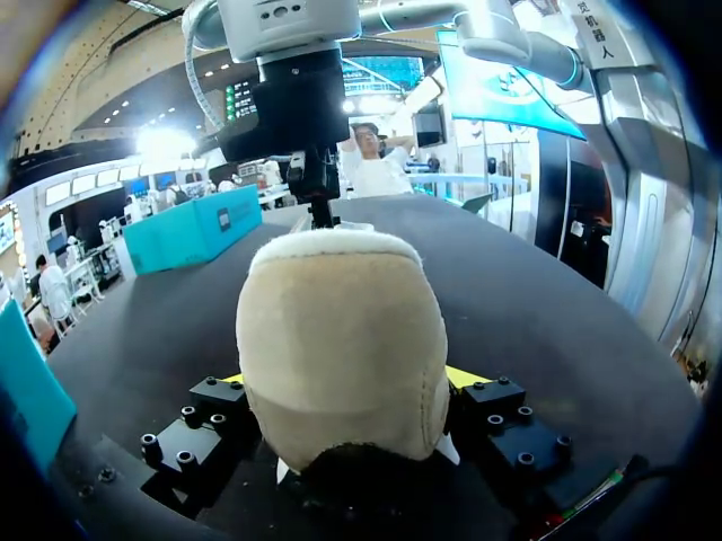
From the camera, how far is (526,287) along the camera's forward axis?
0.773 ft

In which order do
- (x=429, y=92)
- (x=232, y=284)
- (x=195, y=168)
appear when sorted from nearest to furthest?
(x=232, y=284), (x=429, y=92), (x=195, y=168)

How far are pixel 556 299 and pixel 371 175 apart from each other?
1.354m

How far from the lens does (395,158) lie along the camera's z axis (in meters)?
1.580

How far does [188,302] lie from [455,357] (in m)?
0.344

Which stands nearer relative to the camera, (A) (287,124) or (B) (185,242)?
(A) (287,124)

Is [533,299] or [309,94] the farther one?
[533,299]

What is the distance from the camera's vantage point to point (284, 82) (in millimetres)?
117

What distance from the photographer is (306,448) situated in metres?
0.050

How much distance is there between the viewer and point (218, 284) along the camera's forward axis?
331 mm

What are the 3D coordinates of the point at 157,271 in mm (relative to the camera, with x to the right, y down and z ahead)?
(-506, -13, 441)

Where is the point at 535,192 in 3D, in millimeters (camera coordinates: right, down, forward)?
(1376, -656, 1404)

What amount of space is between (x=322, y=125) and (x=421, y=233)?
342 millimetres

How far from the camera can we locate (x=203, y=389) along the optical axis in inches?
2.53

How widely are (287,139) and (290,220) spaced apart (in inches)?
23.46

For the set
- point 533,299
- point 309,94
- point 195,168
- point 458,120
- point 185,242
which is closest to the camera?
point 309,94

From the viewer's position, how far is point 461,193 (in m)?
3.787

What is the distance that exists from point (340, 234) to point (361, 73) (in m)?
6.282

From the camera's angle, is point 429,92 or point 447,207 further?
point 429,92

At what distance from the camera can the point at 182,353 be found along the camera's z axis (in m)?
0.185

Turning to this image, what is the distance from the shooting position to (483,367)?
5.88 inches

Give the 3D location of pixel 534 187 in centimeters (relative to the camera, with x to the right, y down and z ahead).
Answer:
(137.5, -69.5, 140.7)

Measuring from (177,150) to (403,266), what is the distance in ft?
22.201
